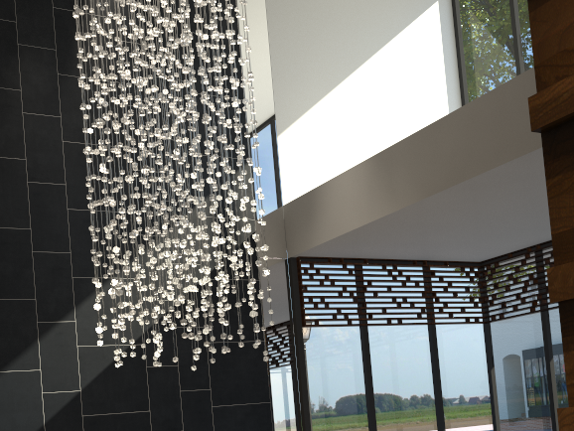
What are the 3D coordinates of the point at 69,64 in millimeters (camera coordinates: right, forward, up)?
(-1767, 7552, 1196)

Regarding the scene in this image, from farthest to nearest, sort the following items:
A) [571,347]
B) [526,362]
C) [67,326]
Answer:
[526,362] > [67,326] > [571,347]

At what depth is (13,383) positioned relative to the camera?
21.8 feet

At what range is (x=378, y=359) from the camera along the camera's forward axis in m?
8.24

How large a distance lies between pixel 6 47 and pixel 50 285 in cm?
191

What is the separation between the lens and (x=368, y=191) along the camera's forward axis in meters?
6.90

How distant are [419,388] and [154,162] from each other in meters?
3.47

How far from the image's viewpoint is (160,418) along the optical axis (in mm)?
7099

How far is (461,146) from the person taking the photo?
592 centimetres

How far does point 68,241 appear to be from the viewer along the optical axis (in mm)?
7148

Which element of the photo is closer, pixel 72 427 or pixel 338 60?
pixel 72 427

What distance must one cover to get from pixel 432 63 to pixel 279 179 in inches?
95.2

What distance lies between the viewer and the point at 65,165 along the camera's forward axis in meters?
7.30

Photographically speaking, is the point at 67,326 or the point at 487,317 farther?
the point at 487,317

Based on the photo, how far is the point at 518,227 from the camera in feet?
24.5

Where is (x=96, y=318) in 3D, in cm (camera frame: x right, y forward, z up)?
(-154, 708, -85)

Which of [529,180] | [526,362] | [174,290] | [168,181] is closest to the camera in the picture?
[529,180]

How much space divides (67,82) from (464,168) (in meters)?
3.47

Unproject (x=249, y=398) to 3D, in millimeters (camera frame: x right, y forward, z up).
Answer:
(-338, 7515, -1620)

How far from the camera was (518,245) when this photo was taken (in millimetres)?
8287

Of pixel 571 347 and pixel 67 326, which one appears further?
pixel 67 326

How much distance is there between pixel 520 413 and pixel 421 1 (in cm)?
451

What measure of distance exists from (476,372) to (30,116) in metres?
4.90
